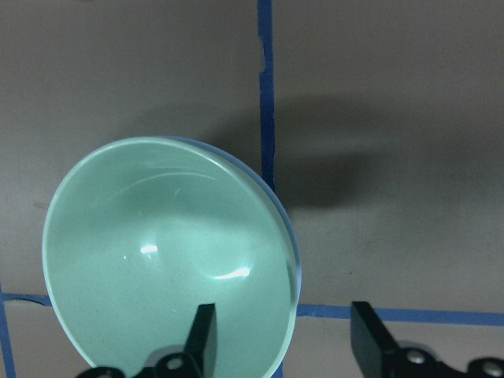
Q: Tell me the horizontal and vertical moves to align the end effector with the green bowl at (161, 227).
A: left 81mm, up 17mm
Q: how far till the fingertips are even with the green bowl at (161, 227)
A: 110mm
